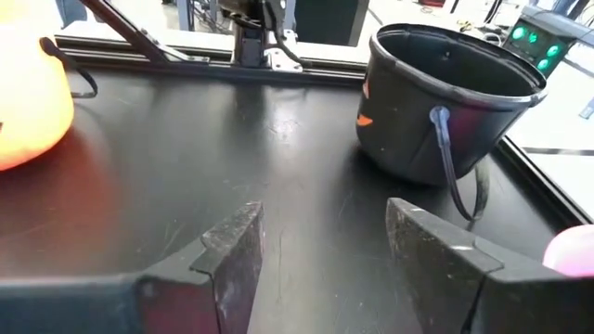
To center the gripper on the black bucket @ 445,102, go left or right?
right
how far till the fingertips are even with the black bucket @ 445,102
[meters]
About 0.164 m, forward only.
